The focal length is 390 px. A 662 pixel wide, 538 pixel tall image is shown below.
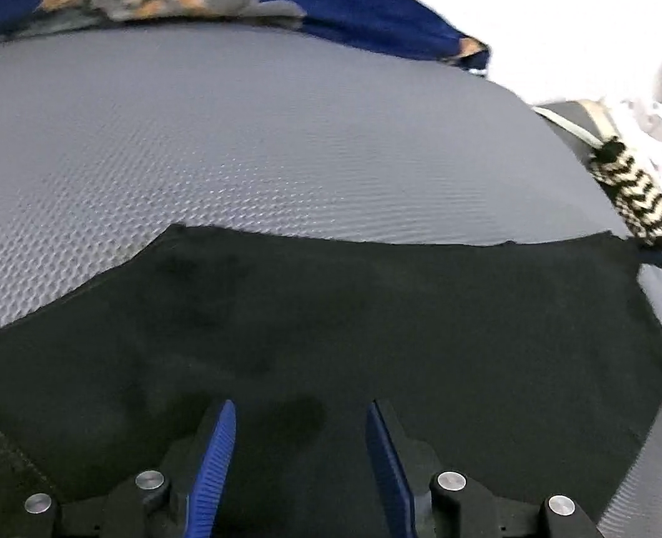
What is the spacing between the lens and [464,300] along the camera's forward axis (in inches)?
8.38

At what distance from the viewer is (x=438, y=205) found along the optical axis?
27.2 centimetres

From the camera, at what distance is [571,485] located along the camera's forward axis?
0.163 meters

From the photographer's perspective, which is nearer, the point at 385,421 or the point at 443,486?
the point at 443,486

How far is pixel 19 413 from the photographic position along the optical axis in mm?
94

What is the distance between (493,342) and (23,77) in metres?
0.402

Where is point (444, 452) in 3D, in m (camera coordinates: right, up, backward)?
(0.052, -0.079, -0.151)

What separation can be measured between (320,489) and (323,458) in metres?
0.012

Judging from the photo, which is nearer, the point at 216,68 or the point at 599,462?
the point at 599,462

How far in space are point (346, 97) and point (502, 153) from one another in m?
0.194

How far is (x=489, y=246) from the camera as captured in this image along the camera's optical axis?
0.863 ft

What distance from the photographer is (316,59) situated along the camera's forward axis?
0.367m

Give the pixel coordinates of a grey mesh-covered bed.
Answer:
[108, 184]

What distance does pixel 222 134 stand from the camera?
0.777 ft

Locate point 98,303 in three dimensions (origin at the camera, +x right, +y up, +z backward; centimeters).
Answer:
(-9.0, -1.2, -13.0)

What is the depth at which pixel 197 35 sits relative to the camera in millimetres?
324

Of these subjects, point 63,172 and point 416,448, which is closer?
point 416,448

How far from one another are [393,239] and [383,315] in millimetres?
61
